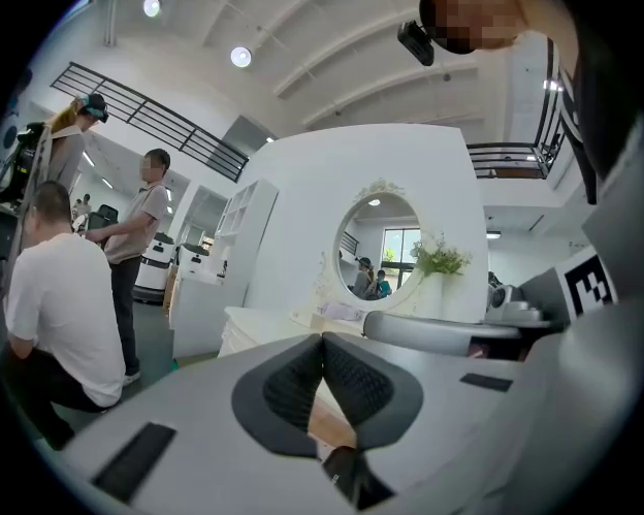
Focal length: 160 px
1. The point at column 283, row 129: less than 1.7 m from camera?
no
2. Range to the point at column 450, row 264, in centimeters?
41.6 cm
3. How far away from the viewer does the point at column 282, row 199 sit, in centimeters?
152.0 cm
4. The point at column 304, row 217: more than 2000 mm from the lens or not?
no
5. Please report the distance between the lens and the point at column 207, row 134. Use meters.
2.539 m
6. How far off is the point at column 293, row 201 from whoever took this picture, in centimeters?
136.6 cm
